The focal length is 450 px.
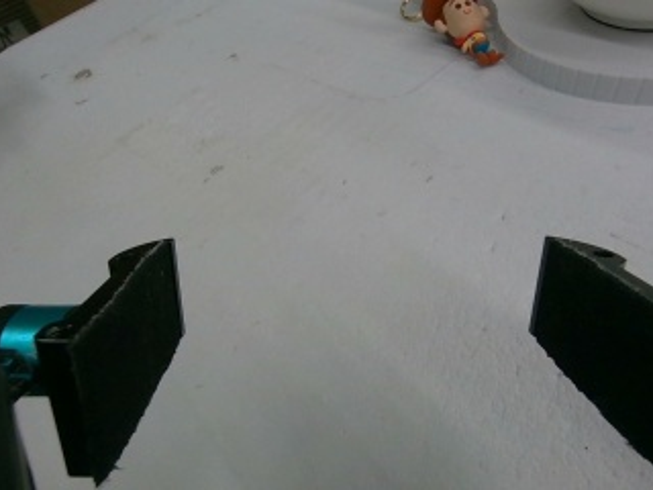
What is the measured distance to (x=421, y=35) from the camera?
0.321 m

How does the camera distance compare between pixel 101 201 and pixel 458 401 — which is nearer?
pixel 458 401

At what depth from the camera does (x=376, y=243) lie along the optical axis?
207 millimetres

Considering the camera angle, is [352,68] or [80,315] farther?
[352,68]

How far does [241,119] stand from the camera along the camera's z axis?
0.296m

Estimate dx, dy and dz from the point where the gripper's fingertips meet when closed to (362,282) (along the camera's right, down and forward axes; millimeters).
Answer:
(11, 10, 82)

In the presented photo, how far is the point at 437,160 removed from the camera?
0.236 metres

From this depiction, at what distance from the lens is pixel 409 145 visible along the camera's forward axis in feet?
0.812

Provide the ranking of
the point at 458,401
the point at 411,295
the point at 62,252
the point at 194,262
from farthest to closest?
the point at 62,252, the point at 194,262, the point at 411,295, the point at 458,401

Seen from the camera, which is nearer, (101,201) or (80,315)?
(80,315)

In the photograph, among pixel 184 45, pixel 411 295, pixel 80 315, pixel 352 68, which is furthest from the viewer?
pixel 184 45

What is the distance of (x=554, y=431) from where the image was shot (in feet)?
0.476

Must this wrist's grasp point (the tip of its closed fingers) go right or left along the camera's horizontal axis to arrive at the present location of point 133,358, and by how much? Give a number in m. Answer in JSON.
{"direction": "left", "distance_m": 0.040}

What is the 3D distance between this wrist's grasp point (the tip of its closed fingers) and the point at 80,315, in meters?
0.062

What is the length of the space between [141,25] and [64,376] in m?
0.485

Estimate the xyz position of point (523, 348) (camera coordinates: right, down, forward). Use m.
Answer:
(0.072, 0.038, 0.164)

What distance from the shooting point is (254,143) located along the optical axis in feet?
0.903

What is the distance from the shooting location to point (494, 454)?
0.470 feet

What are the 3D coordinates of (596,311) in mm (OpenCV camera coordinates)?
(50, 12, 84)

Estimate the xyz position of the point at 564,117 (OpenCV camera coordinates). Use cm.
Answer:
(12.7, -6.8, 24.0)

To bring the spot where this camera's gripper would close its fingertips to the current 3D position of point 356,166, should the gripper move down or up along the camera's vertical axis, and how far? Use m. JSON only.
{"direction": "up", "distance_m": 0.050}

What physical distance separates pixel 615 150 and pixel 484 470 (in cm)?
16.7

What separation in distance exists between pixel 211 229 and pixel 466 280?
0.427ft

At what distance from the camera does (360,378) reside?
16.7 centimetres

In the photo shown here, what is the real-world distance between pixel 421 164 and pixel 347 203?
0.045m

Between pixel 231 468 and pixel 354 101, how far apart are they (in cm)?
22.1

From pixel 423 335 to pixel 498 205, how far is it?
0.077 m
